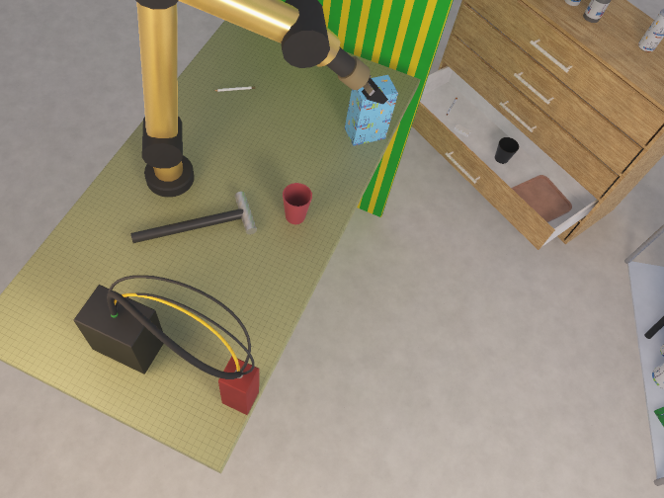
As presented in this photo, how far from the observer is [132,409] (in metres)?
1.193

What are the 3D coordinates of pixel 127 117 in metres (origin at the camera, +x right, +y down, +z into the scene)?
(-0.903, -0.584, 2.608)

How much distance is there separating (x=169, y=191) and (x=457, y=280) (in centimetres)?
131.7

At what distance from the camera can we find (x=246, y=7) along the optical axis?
1.047m

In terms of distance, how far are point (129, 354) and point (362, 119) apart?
0.801m

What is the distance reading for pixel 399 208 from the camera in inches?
99.02

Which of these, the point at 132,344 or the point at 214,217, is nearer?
the point at 132,344

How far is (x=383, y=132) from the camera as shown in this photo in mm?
1601

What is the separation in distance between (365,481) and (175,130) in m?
1.284

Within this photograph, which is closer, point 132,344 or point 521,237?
point 132,344

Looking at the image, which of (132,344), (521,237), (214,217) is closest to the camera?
(132,344)

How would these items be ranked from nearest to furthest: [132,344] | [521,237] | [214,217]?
[132,344]
[214,217]
[521,237]

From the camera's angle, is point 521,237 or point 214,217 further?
point 521,237

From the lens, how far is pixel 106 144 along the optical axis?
2520 mm

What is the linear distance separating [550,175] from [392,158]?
0.735m

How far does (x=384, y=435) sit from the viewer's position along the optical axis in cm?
203.6

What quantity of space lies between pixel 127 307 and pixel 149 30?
19.70 inches

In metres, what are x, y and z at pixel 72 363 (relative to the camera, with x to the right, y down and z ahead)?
(-0.542, 0.239, 1.226)

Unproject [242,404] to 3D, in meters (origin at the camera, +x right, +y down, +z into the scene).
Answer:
(-0.174, 0.303, 1.158)

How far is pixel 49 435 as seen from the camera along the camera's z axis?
190.8 centimetres

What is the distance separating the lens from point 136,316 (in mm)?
933

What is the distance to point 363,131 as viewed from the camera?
1.565 meters

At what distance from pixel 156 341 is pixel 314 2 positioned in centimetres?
73.8
